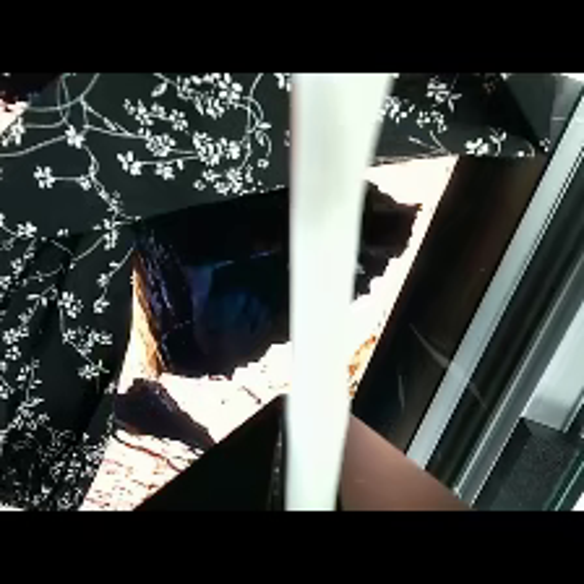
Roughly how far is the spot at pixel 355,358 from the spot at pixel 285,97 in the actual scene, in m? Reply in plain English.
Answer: The distance separating the spot at pixel 355,358 and the spot at pixel 285,97 is roughly 0.148 meters.
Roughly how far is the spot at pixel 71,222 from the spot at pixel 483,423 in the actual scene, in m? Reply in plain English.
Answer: The distance separating the spot at pixel 71,222 and the spot at pixel 483,423 is roughly 0.223 meters.
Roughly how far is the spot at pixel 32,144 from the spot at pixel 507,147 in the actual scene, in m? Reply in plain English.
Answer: The distance separating the spot at pixel 32,144 and the spot at pixel 507,147 is roughly 0.176 meters.
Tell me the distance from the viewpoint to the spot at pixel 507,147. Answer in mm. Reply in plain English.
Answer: Looking through the camera, the spot at pixel 507,147 is about 237 millimeters away.
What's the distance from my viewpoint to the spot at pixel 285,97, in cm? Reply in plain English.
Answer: In this image, the depth of the spot at pixel 285,97 is roughly 21.8 centimeters.
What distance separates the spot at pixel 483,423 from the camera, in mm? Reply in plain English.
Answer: The spot at pixel 483,423 has a depth from the camera of 321 millimeters.
